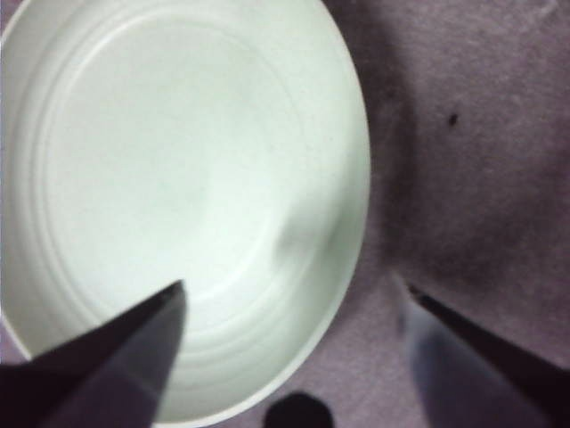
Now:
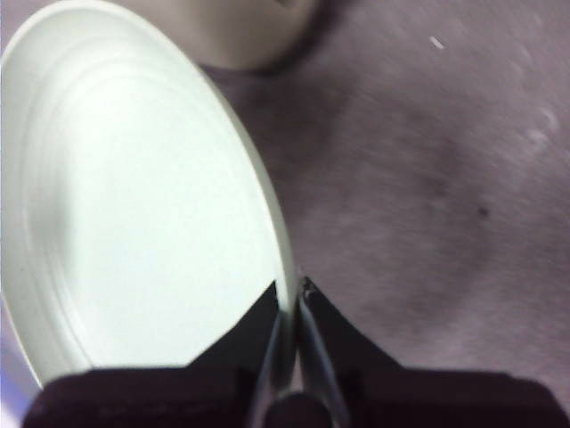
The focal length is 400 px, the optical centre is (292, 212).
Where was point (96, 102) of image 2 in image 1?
out of view
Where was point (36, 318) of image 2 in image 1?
out of view
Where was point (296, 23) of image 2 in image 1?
out of view
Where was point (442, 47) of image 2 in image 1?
out of view
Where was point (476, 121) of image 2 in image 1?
out of view
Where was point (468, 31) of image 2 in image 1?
out of view
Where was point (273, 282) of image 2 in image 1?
moved
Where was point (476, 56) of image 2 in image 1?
out of view
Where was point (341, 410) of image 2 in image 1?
on the gripper
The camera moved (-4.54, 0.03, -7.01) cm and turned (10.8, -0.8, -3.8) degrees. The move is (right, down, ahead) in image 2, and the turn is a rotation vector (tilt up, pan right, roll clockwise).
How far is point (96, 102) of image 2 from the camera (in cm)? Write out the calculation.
Same point in image 1: out of view, so can't triangulate
Estimated depth ≈ 18.4 cm
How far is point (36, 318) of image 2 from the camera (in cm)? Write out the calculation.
Same point in image 1: out of view, so can't triangulate
Estimated depth ≈ 22.0 cm
